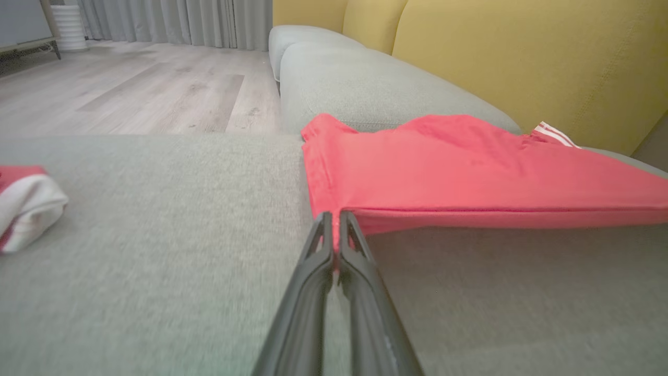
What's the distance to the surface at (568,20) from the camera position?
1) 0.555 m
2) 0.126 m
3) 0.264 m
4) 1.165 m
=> 1)
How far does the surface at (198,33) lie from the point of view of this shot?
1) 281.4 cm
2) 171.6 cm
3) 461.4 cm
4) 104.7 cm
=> 1)
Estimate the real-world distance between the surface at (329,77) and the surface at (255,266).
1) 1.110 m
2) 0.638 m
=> 2)
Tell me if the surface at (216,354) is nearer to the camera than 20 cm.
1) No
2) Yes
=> 2)
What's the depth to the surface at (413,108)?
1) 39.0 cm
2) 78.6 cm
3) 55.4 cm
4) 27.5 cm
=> 3)
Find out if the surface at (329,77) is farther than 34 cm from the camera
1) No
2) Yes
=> 2)
